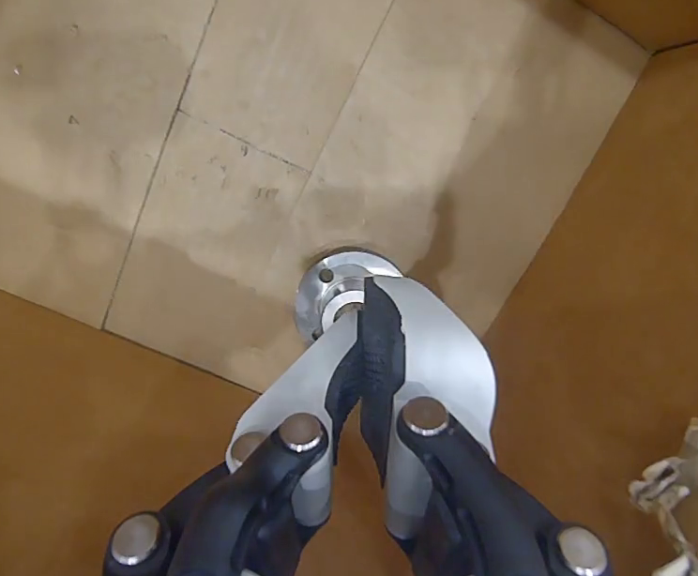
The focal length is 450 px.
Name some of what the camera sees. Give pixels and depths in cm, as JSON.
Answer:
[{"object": "round hub", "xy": [329, 285], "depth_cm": 20.8}]

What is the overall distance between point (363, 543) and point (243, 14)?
0.720ft

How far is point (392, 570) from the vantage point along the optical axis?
0.554 ft

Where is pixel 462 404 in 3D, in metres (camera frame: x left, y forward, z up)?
(-0.023, 0.091, -0.024)

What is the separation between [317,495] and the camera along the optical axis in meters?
0.086

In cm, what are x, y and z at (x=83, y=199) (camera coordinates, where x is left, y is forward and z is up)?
(11.8, 20.4, 3.9)

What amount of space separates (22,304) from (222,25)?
15.5 centimetres

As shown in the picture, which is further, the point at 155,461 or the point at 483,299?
the point at 483,299

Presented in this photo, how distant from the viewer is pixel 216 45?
7.41 inches

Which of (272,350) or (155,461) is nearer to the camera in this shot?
(155,461)

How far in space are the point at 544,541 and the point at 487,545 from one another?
0.010 m

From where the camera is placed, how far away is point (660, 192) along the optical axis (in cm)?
14.9

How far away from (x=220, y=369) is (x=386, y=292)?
142 millimetres

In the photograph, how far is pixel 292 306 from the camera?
220 millimetres

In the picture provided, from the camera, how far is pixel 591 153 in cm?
20.1

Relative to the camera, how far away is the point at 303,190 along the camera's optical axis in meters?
0.206

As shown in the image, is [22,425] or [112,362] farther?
[112,362]

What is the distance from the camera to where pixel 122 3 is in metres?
0.181
